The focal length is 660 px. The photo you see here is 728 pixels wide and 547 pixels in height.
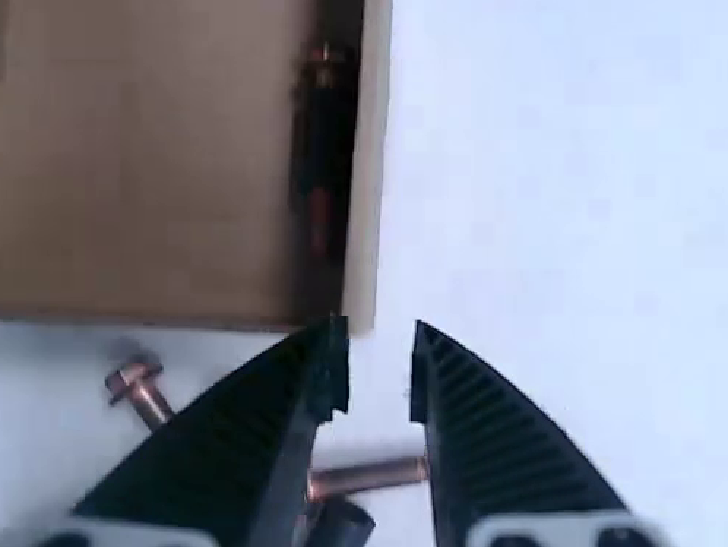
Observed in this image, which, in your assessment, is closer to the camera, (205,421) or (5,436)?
(205,421)

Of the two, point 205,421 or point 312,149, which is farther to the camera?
point 312,149

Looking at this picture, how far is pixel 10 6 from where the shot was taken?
0.243 m

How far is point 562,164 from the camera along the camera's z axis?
0.220 metres

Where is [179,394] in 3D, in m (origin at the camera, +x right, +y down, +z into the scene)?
(-0.065, 0.042, 0.236)

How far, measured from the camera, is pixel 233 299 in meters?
0.237

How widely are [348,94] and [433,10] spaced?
0.138 feet

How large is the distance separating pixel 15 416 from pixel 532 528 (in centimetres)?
21.8

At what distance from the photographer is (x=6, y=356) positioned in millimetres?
244

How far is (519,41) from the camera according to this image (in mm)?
223

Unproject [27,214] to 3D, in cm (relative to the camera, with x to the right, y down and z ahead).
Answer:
(-12.4, -2.2, 24.6)

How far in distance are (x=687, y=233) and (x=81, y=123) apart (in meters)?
0.216

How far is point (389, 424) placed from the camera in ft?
0.738

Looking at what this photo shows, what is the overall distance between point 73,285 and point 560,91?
0.611 feet

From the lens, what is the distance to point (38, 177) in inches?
9.65

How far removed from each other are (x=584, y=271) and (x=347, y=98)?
99 mm

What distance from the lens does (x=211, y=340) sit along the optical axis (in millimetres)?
234

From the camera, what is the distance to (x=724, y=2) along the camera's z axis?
21.5cm

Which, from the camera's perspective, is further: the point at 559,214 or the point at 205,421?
the point at 559,214

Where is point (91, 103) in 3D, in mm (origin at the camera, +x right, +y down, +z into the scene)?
(-101, -63, 243)

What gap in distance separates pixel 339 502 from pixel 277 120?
13.4 cm
